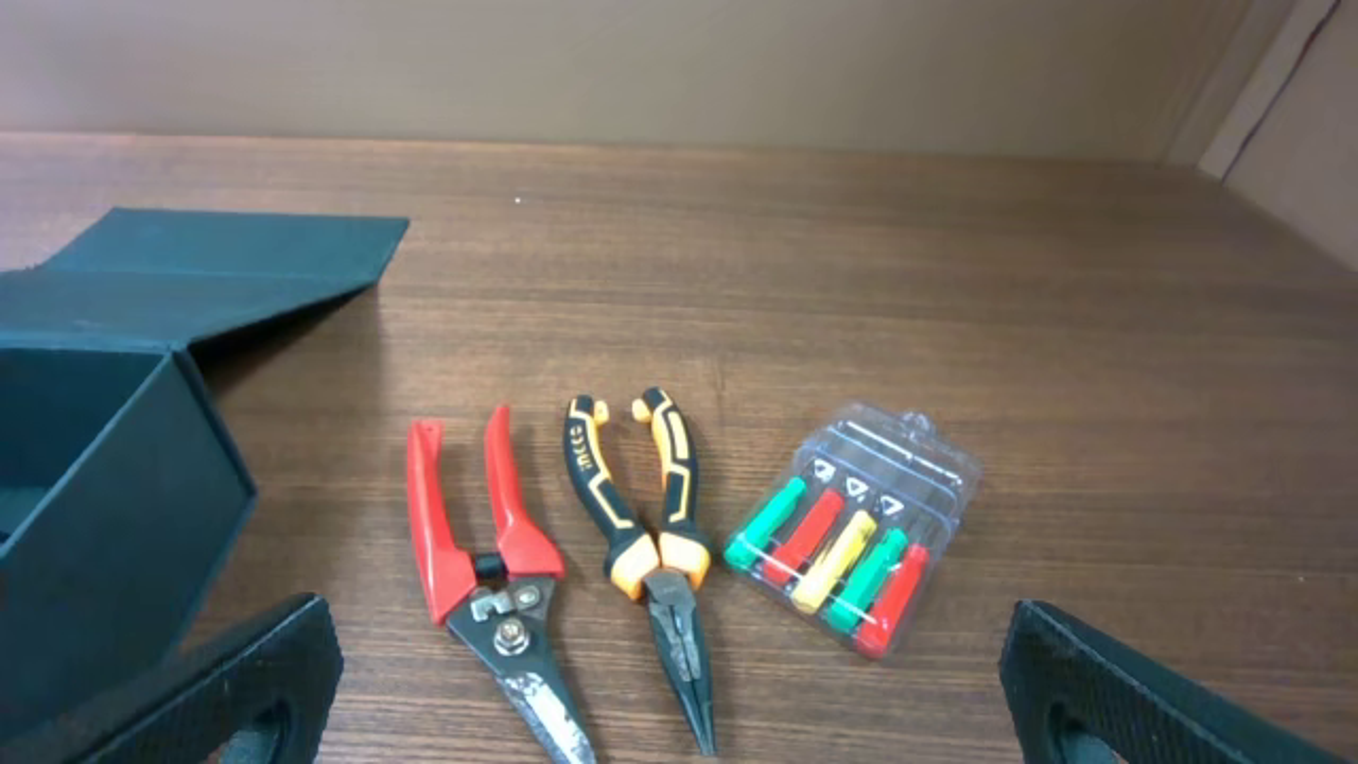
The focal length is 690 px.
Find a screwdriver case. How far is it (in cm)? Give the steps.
Pixel: (841, 540)
Endpoints: (788, 467), (936, 563)
Size in the image = √((936 − 788)² + (563 − 467)²) = 176 px
Physical size ≈ 7.2 cm
Distance from the camera = focal length × physical size / size in the image = 690 × 7.2 / 176 = 28.2 cm
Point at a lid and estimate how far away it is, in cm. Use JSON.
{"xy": [166, 276], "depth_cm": 40.7}
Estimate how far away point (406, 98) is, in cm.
55.4
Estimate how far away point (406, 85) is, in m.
0.548
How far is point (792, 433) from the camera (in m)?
0.339
